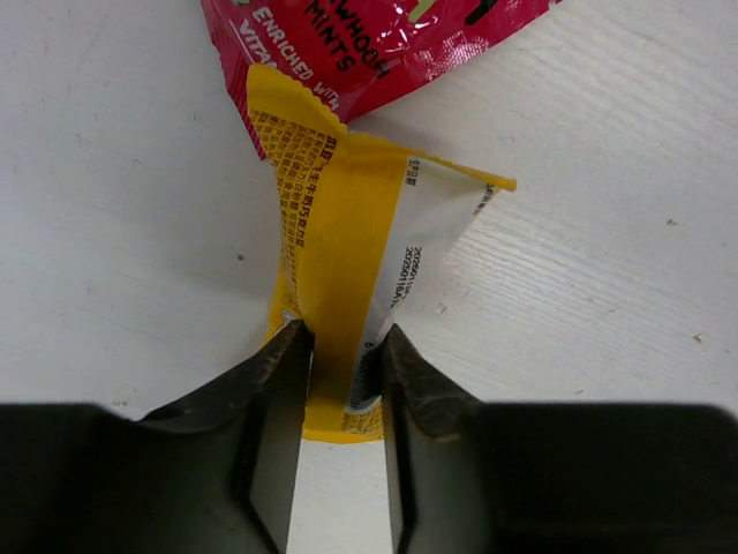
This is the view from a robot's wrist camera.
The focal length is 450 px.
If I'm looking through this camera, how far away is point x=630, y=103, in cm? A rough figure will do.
12cm
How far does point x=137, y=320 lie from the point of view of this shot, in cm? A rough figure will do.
17cm
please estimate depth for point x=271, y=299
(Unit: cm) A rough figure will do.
16cm
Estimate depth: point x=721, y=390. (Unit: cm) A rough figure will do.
16cm
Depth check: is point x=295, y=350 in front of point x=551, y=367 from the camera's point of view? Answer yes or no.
Yes
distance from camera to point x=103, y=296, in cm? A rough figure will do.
17cm
